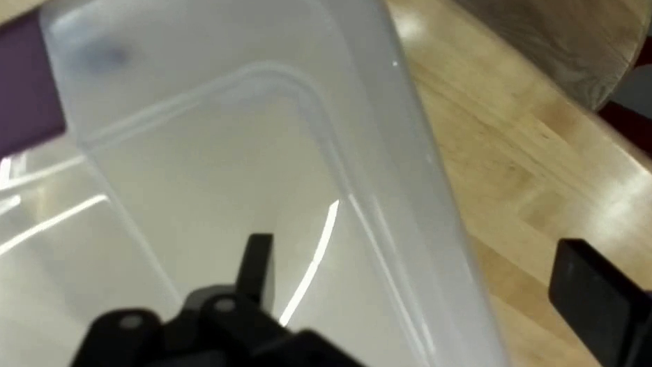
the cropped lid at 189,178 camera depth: 0.305 m
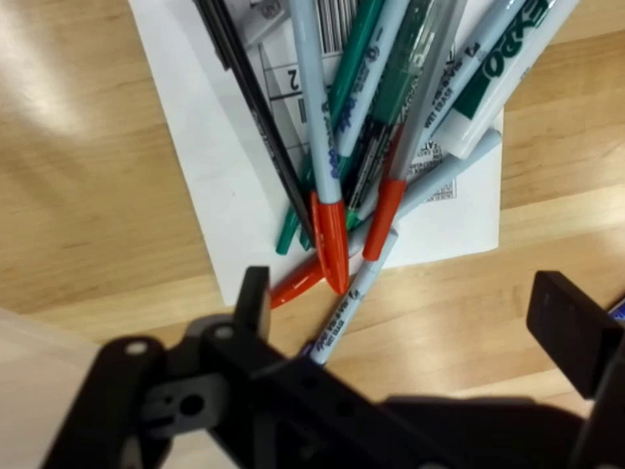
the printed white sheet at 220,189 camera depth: 0.224 m
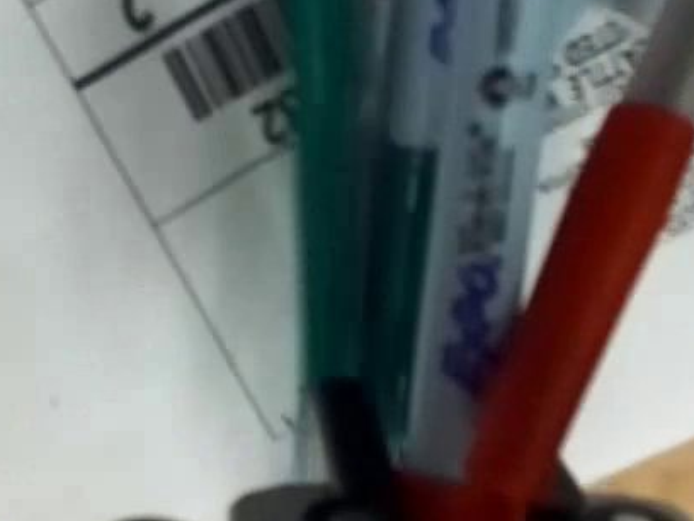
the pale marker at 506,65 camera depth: 0.133 m
